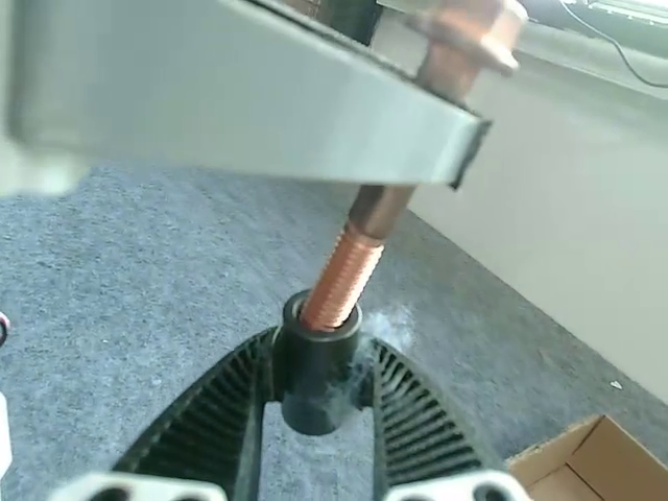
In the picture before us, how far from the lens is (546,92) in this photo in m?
0.504

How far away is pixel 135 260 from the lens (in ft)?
1.313

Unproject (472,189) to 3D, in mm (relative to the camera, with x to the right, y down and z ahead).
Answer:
(158, -77, 589)

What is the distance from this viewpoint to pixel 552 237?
50.9 cm

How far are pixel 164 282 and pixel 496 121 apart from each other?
1.340ft

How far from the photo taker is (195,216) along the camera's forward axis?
49.6 centimetres

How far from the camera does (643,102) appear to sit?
42.8 centimetres

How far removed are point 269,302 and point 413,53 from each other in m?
0.457

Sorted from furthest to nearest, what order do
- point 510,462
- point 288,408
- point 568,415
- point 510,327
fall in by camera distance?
1. point 510,327
2. point 568,415
3. point 510,462
4. point 288,408

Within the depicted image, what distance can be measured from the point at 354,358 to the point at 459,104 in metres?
0.062

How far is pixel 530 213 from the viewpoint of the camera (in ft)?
1.730

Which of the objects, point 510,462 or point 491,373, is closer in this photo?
point 510,462

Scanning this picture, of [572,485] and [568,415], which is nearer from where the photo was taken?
[572,485]

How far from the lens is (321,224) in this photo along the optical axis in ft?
1.871

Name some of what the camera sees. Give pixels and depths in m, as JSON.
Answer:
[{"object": "black sleeve", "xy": [315, 364], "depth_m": 0.109}]

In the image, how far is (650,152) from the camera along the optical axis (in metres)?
0.428

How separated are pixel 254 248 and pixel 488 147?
1.002ft

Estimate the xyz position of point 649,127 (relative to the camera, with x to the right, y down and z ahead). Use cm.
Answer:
(27.5, -11.1, 42.7)
